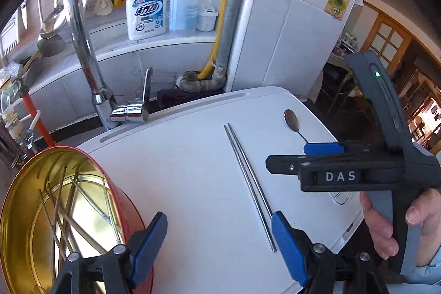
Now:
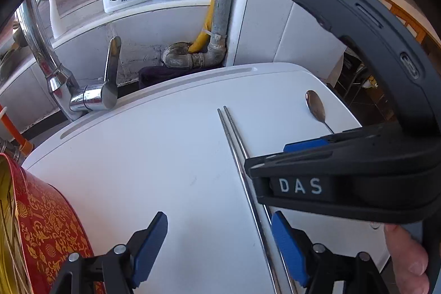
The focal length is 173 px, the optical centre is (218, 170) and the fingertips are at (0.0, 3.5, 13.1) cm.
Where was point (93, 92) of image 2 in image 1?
[134, 108]
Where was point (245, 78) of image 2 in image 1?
[242, 102]
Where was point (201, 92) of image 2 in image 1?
[212, 112]
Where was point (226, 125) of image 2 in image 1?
[231, 137]
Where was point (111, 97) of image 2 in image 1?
[145, 113]
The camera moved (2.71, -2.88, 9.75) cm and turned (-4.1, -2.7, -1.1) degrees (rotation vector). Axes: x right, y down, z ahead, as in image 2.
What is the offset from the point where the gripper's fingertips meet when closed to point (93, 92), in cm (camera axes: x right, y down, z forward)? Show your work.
Match in image 1: (134, 108)
Lens distortion: too large to triangulate
Depth: about 15.9 cm
Right of the camera: about -15.8 cm
Down from the camera: about -9.9 cm
Offset = (right, down, depth) - fingertips = (-15.8, -9.9, 15.9) - (0.0, 3.5, 13.1) = (-15.8, -13.4, 2.8) cm
Between the fingers? no
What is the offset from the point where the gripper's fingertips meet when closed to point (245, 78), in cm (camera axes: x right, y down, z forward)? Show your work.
Match in image 1: (242, 102)
Lens distortion: too large to triangulate
Depth: about 23.8 cm
Right of the camera: about 4.2 cm
Down from the camera: about -14.2 cm
Offset = (right, down, depth) - fingertips = (4.2, -14.2, 23.8) - (0.0, 3.5, 13.1) = (4.2, -17.7, 10.7) cm
Between the fingers? no
